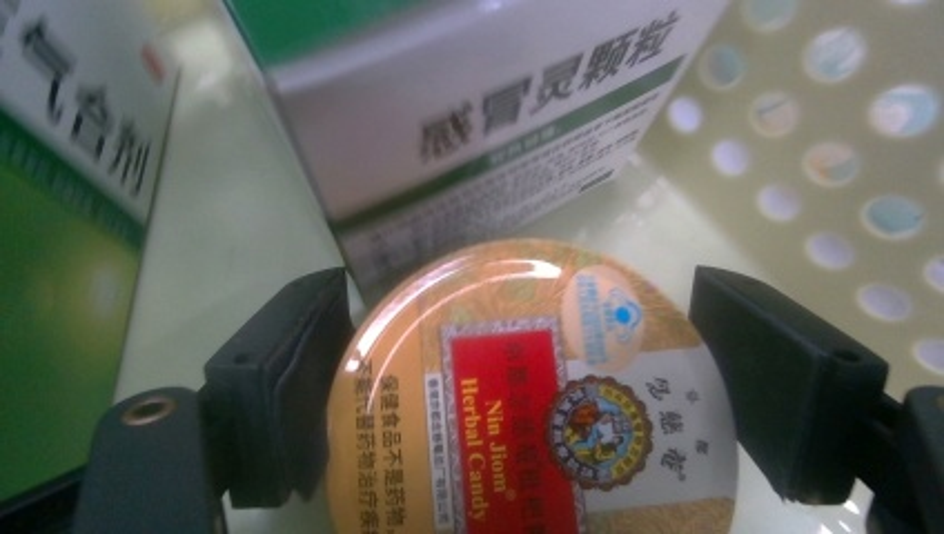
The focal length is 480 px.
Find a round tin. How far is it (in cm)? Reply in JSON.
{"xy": [528, 410], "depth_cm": 7.2}
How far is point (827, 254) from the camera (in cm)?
11.1
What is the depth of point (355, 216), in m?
0.076
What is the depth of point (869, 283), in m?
0.106
